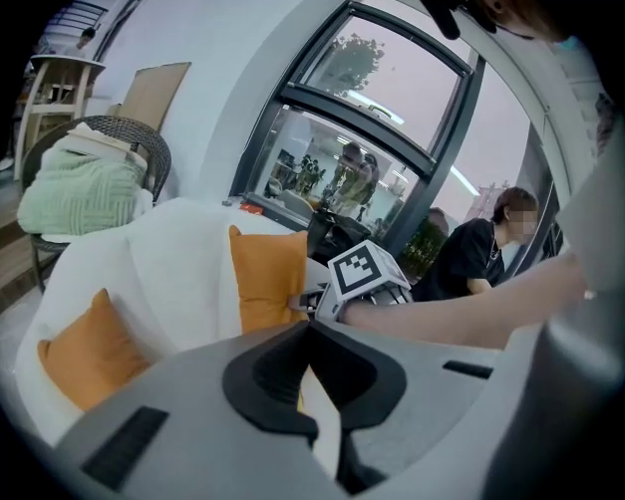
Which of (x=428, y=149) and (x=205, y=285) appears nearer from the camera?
(x=205, y=285)

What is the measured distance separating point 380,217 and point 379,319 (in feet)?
2.81

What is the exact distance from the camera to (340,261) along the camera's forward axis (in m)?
0.20

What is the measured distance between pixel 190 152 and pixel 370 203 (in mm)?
933

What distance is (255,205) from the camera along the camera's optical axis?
0.78 metres

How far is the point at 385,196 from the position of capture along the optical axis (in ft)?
2.69

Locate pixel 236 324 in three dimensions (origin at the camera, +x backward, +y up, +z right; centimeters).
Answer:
(-37.2, -21.1, -21.3)

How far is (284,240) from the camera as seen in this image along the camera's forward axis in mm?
314

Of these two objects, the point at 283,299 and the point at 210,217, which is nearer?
the point at 283,299

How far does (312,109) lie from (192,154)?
60.8 cm

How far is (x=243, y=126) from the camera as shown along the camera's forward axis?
0.52 m

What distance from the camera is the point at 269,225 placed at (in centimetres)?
43.9

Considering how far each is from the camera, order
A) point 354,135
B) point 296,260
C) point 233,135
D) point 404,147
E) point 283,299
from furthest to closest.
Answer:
point 354,135, point 404,147, point 233,135, point 296,260, point 283,299

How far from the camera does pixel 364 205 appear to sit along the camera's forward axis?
871 mm

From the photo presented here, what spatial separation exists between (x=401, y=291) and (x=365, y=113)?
0.82 m

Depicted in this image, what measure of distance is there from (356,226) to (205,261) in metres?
0.83

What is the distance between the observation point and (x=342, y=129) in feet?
2.24

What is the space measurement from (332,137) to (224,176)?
60.7cm

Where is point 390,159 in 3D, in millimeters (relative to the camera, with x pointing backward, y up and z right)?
(-727, 511, 443)

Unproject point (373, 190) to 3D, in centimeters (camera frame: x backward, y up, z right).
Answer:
(-82.1, 34.9, 35.9)

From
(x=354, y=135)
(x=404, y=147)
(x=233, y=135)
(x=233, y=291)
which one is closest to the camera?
(x=233, y=291)

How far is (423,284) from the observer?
2.376 ft

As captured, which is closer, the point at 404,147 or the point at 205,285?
the point at 205,285
